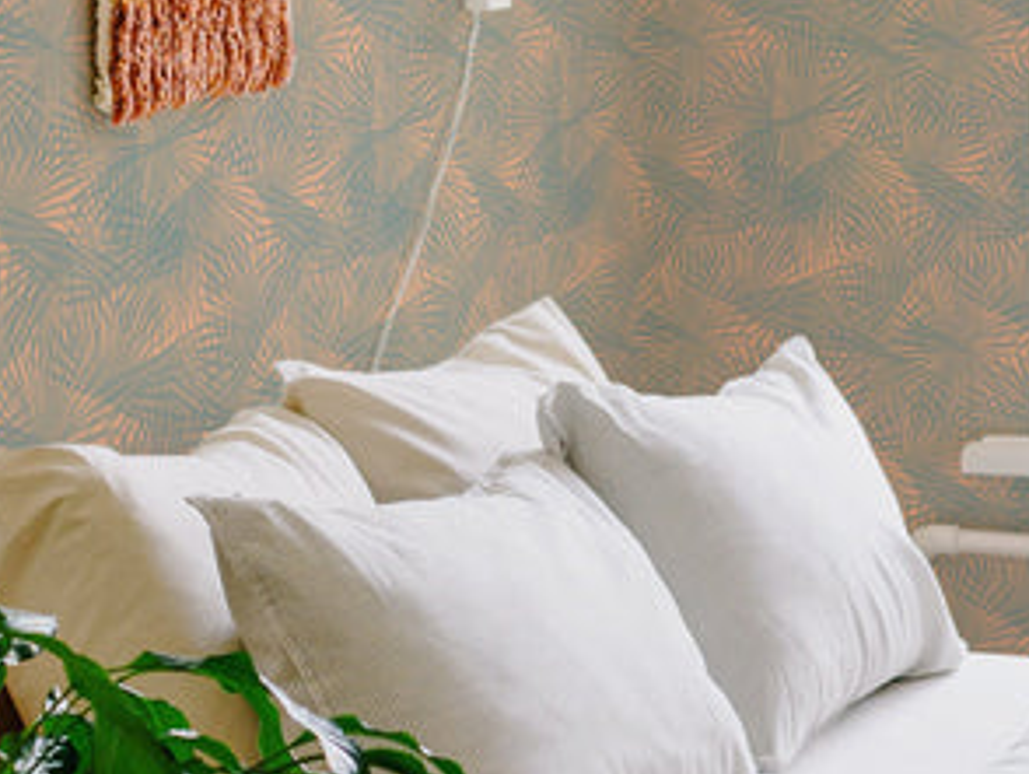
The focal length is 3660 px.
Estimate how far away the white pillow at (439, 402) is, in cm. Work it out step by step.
Edges: (292, 408), (585, 339)
Actual span ≈ 26.7 cm
Span in pixels = √((585 − 292)² + (408 − 339)²) = 301 px
Distance = focal length × actual span / span in pixels = 3660 × 26.7 / 301 = 324.7 cm
